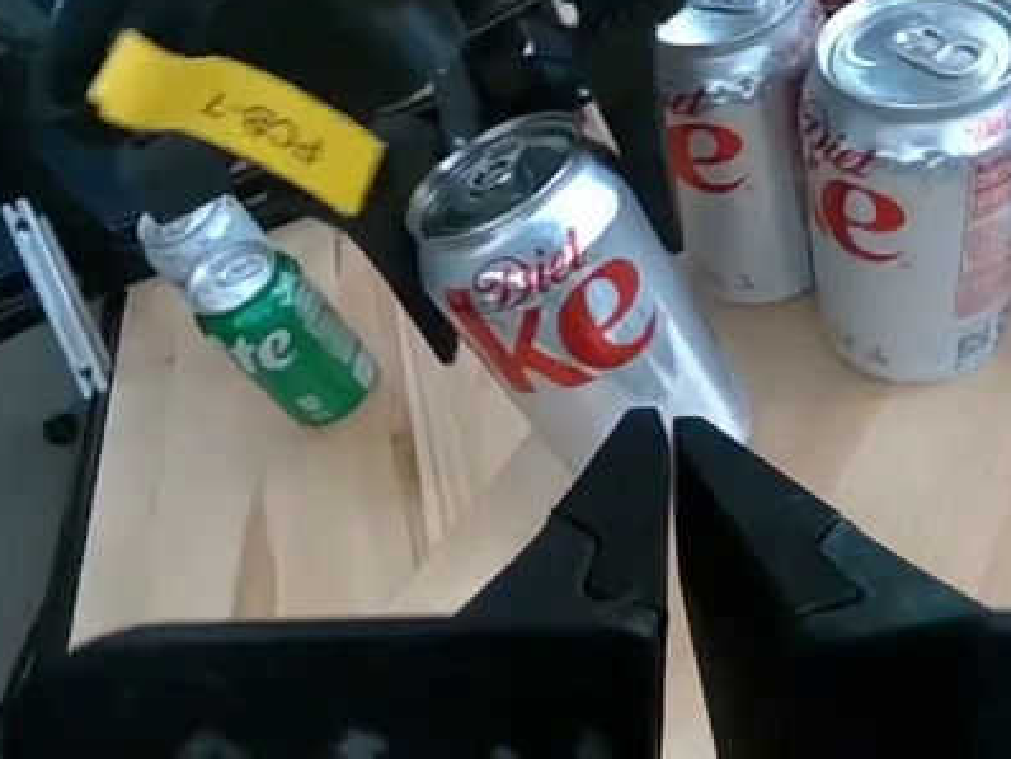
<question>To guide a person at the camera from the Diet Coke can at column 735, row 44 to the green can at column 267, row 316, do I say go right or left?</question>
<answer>Left</answer>
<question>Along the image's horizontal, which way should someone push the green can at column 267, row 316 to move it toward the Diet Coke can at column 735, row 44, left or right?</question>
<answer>Right</answer>
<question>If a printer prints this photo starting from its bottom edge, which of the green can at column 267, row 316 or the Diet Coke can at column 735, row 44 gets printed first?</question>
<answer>The green can</answer>
